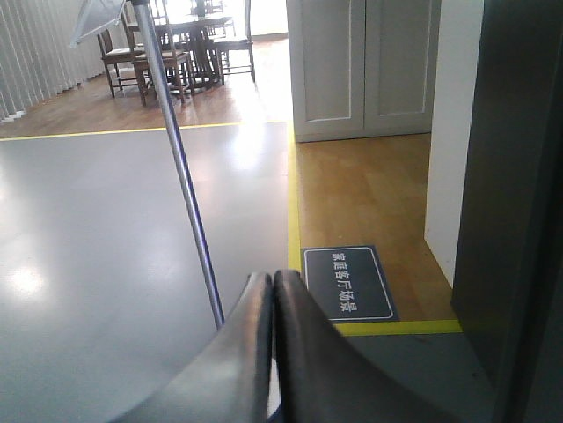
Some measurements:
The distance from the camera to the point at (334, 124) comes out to 9.5 feet.
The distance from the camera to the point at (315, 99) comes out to 9.3 feet.
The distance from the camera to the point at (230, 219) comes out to 6.8 feet.
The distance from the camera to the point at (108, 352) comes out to 4.5 feet.
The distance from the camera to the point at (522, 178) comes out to 2.9 feet.
